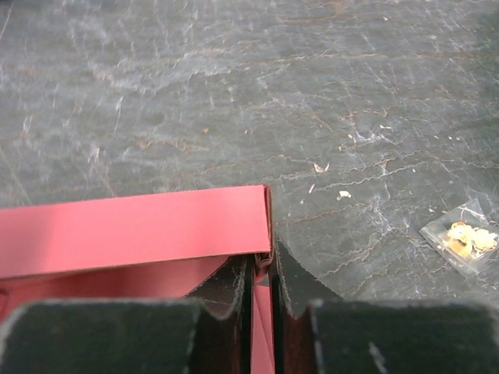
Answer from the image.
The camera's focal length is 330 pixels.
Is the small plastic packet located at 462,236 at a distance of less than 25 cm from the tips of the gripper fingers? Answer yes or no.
yes
